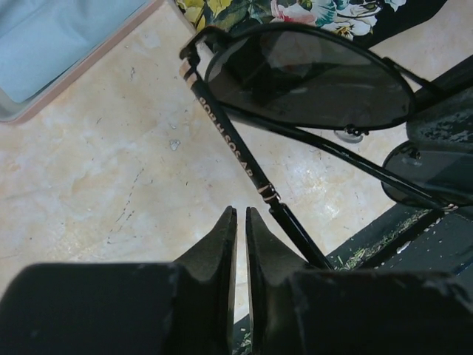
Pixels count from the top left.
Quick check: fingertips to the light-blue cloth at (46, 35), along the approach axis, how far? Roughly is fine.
Roughly 14 cm

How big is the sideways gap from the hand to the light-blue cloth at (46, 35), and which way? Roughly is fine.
Left: 15 cm

